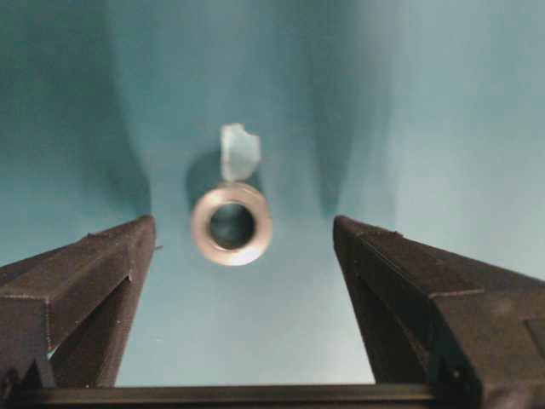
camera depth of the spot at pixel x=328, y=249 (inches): 7.0
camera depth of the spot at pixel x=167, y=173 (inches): 6.7
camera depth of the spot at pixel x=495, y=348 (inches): 3.5
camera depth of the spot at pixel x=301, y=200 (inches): 6.8
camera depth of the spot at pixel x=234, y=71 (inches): 6.5
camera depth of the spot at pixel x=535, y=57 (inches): 6.5
